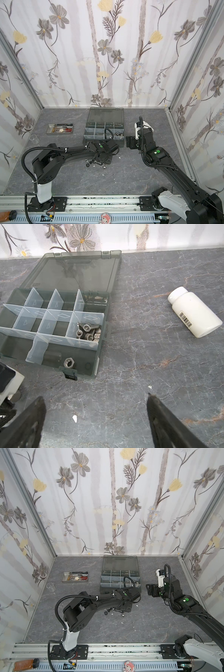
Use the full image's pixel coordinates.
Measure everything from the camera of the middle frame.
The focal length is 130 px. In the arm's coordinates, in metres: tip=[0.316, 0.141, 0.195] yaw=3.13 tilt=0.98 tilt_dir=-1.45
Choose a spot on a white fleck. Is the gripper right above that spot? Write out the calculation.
White fleck: pixel (74, 418)
Spot straight below the gripper: (112, 406)
Error right in the image ≈ -0.078 m
Error up in the image ≈ -0.021 m
Image right, in the arm's axes = (cos(yaw), sin(yaw)) = (cos(3.13), sin(3.13)) = (-1.000, 0.012)
Image up, in the arm's axes = (-sin(yaw), cos(yaw)) = (-0.012, -1.000)
Move = error right * image right + error up * image up = -0.078 * (-1.000, 0.012) + (-0.021) * (-0.012, -1.000) = (0.078, 0.020) m
New position = tip + move = (0.316, 0.141) + (0.078, 0.020) = (0.394, 0.161) m
Length of the move = sqrt(0.078^2 + 0.020^2) = 0.081 m
Lined up (within 0.02 m)? 0.081 >= 0.02, so no
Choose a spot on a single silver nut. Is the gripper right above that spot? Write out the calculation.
Single silver nut: pixel (69, 362)
Spot straight below the gripper: (112, 406)
Error right in the image ≈ -0.096 m
Error up in the image ≈ 0.085 m
Image right, in the arm's axes = (cos(yaw), sin(yaw)) = (cos(3.13), sin(3.13)) = (-1.000, 0.012)
Image up, in the arm's axes = (-sin(yaw), cos(yaw)) = (-0.012, -1.000)
Move = error right * image right + error up * image up = -0.096 * (-1.000, 0.012) + 0.085 * (-0.012, -1.000) = (0.095, -0.086) m
New position = tip + move = (0.316, 0.141) + (0.095, -0.086) = (0.411, 0.055) m
Length of the move = sqrt(0.095^2 + (-0.086)^2) = 0.128 m
Lined up (within 0.02 m)? 0.128 >= 0.02, so no
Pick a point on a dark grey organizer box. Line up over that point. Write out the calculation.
Dark grey organizer box: pixel (9, 344)
Spot straight below the gripper: (112, 406)
Error right in the image ≈ -0.285 m
Error up in the image ≈ 0.145 m
Image right, in the arm's axes = (cos(yaw), sin(yaw)) = (cos(3.13), sin(3.13)) = (-1.000, 0.012)
Image up, in the arm's axes = (-sin(yaw), cos(yaw)) = (-0.012, -1.000)
Move = error right * image right + error up * image up = -0.285 * (-1.000, 0.012) + 0.145 * (-0.012, -1.000) = (0.283, -0.148) m
New position = tip + move = (0.316, 0.141) + (0.283, -0.148) = (0.599, -0.007) m
Length of the move = sqrt(0.283^2 + (-0.148)^2) = 0.319 m
Lined up before moving (within 0.02 m)? 0.319 >= 0.02, so no
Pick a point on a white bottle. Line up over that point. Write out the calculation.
White bottle: pixel (194, 312)
Spot straight below the gripper: (112, 406)
Error right in the image ≈ 0.179 m
Error up in the image ≈ 0.156 m
Image right, in the arm's axes = (cos(yaw), sin(yaw)) = (cos(3.13), sin(3.13)) = (-1.000, 0.012)
Image up, in the arm's axes = (-sin(yaw), cos(yaw)) = (-0.012, -1.000)
Move = error right * image right + error up * image up = 0.179 * (-1.000, 0.012) + 0.156 * (-0.012, -1.000) = (-0.181, -0.154) m
New position = tip + move = (0.316, 0.141) + (-0.181, -0.154) = (0.135, -0.013) m
Length of the move = sqrt((-0.181)^2 + (-0.154)^2) = 0.238 m
Lined up before moving (within 0.02 m)? 0.238 >= 0.02, so no
